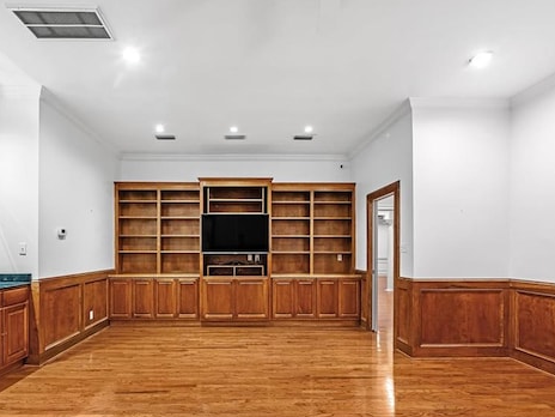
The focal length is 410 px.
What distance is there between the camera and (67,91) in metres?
4.34

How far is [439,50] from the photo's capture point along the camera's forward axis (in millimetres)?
3808

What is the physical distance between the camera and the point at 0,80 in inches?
161

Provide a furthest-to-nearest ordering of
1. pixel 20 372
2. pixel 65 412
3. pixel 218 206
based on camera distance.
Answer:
pixel 218 206, pixel 20 372, pixel 65 412

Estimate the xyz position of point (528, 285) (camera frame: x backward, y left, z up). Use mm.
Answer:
(-4740, -2737, -859)

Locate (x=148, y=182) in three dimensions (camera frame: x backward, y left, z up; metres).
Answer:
(-7.24, 2.36, 0.47)

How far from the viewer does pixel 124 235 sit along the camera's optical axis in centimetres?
719

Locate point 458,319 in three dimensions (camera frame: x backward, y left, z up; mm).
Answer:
(-4949, -2105, -1305)

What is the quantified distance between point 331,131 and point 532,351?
3.67 meters

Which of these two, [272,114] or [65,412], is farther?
[272,114]

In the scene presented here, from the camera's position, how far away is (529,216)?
479 centimetres

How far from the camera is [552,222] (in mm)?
4478

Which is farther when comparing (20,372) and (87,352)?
(87,352)

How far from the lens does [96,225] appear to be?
20.0ft

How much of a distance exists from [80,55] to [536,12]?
12.0ft

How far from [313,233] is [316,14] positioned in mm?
4838

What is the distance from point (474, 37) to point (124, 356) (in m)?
4.80

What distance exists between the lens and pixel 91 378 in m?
3.83

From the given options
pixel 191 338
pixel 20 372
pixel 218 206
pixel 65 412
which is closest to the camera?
pixel 65 412

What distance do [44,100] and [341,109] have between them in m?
3.51

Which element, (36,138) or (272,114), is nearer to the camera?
(36,138)

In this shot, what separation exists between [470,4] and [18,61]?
380 cm

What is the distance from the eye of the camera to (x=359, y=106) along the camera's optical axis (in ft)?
16.9
